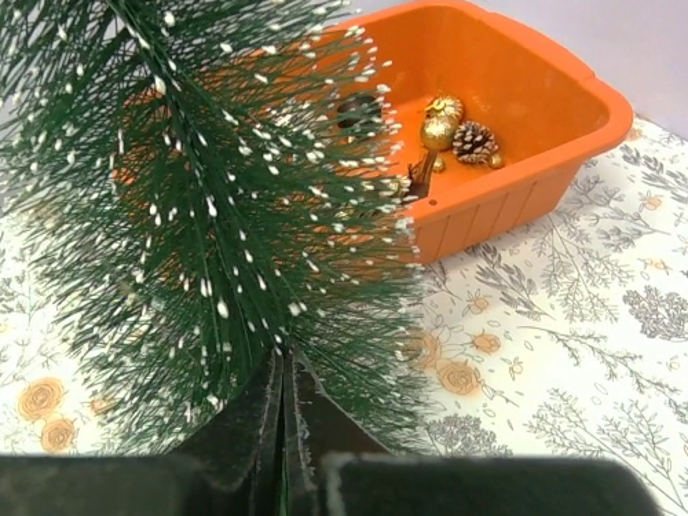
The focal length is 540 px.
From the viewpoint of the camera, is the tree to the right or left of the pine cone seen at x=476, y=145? Left.
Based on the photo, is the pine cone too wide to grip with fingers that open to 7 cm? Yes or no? No.
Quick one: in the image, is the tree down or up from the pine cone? Down.
